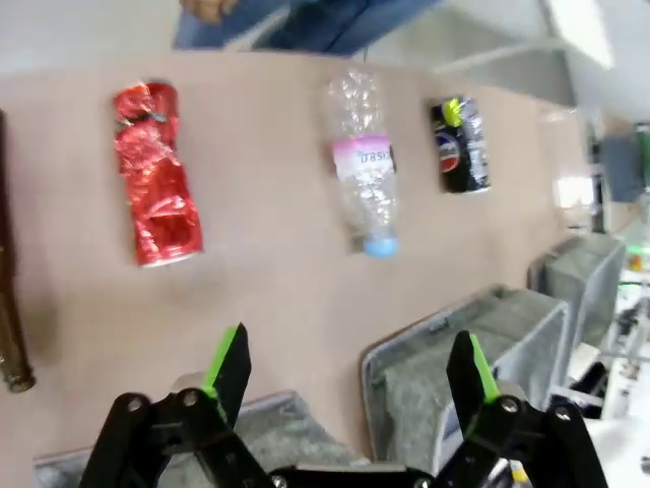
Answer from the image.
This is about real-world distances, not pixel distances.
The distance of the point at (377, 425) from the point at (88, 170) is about 36.6 cm.
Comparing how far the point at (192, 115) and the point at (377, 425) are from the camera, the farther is the point at (377, 425).
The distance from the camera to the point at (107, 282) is 25.2 cm.
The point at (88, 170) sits 24.0 cm from the camera.
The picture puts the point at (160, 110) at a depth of 22.6 cm.
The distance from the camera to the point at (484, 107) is 47.6 cm.
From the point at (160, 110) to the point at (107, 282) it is 13.7 cm.
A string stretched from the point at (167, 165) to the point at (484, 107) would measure 44.5 cm.
